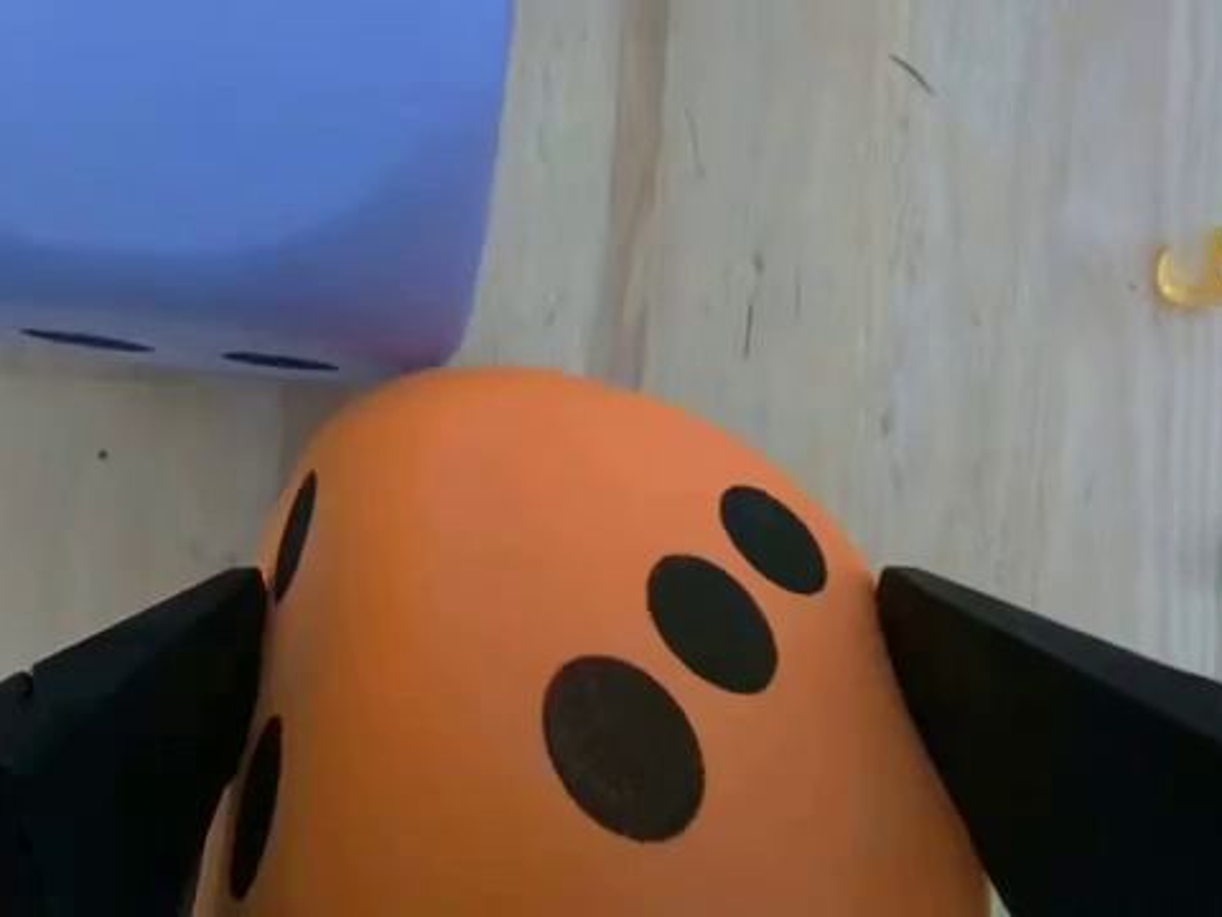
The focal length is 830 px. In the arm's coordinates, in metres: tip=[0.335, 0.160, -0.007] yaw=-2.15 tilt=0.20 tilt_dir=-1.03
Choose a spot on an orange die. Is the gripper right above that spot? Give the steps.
Orange die: pixel (556, 635)
Spot straight below the gripper: (569, 601)
Error right in the image ≈ -0.007 m
Error up in the image ≈ 0.007 m (measured parallel to the ground, though from here the point appears below the landing spot)
Image right, in the arm's axes = (cos(yaw), sin(yaw)) = (cos(-2.15), sin(-2.15)) = (-0.547, -0.837)
Image up, in the arm's axes = (-sin(yaw), cos(yaw)) = (0.837, -0.547)
Move = error right * image right + error up * image up = -0.007 * (-0.547, -0.837) + 0.007 * (0.837, -0.547) = (0.010, 0.002) m
Target = tip + move = (0.335, 0.160) + (0.010, 0.002) = (0.345, 0.162) m
Distance to move = sqrt(0.010^2 + 0.002^2) = 0.010 m
Lined up (within 0.02 m)? 0.010 < 0.02, so yes
